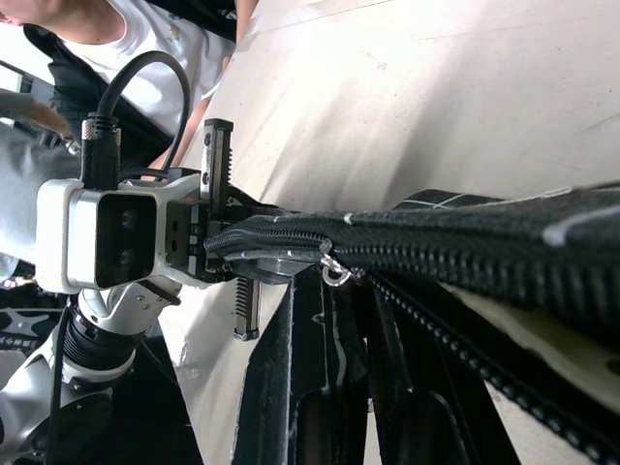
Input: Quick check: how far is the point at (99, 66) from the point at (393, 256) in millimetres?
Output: 983 millimeters.
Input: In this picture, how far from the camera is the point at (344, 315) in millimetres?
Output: 68 millimeters.
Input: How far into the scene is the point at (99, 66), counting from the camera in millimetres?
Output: 843 millimeters.
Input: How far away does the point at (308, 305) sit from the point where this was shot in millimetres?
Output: 69 millimeters.
